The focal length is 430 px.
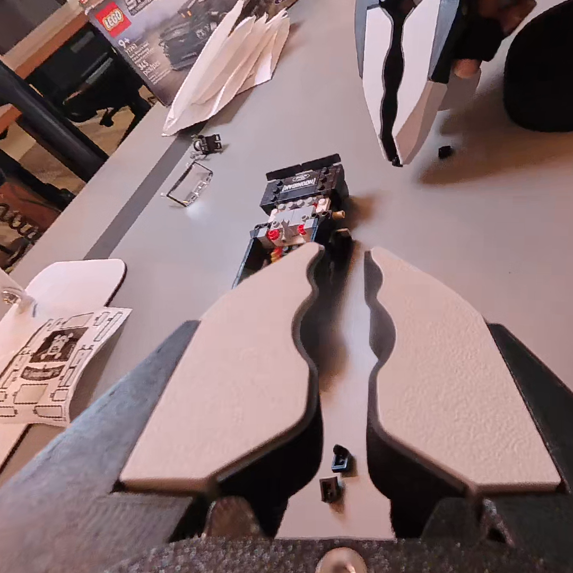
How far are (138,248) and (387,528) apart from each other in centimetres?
35.6

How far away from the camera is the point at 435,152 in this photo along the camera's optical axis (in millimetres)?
290

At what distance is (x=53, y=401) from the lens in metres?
0.35

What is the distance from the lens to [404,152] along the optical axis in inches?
10.37

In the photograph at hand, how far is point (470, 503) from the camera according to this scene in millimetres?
59

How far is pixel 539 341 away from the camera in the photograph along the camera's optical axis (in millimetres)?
180

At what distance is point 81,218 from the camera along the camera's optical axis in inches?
22.64

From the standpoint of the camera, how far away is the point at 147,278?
40.6 centimetres

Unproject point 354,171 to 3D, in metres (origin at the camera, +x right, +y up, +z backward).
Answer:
(0.057, 0.091, -0.328)

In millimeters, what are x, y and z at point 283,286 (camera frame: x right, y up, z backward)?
(1, 1, -106)

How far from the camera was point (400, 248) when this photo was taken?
0.847 feet

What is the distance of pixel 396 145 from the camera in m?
0.26

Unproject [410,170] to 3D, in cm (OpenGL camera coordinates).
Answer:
(9.2, 8.4, -29.3)
